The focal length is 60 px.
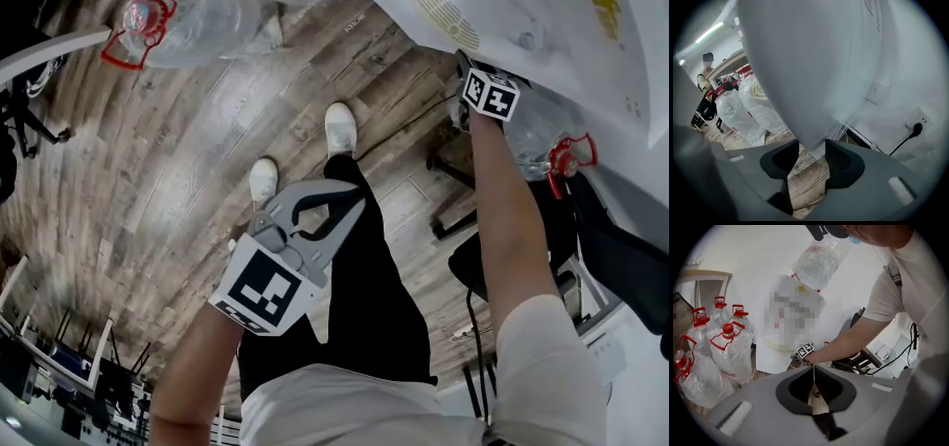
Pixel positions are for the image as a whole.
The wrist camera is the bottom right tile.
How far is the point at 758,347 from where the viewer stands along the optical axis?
1.259ft

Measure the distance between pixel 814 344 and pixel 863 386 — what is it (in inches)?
32.58

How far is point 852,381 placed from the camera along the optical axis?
55 mm

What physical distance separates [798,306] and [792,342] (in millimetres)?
251

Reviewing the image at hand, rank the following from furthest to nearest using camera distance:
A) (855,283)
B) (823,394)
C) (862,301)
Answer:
(862,301) → (855,283) → (823,394)

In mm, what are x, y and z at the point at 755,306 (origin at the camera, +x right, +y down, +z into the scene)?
(-525, -271, 459)

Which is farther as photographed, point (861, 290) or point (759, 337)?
point (861, 290)

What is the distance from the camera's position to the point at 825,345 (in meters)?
0.70

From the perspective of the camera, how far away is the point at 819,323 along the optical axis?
2.367 feet

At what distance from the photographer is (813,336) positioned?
79.7cm

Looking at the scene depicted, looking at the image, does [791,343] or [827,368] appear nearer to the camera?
[827,368]

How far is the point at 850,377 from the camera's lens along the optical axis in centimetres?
6.2

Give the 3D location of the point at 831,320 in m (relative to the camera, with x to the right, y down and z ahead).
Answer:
(0.234, -0.175, 0.731)

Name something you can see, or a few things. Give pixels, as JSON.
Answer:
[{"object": "inverted bottle", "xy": [819, 261]}]

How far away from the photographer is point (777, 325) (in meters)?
0.37

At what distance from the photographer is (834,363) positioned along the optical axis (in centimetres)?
72.6

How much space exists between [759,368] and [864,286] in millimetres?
1510

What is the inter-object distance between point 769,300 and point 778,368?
1.860 ft
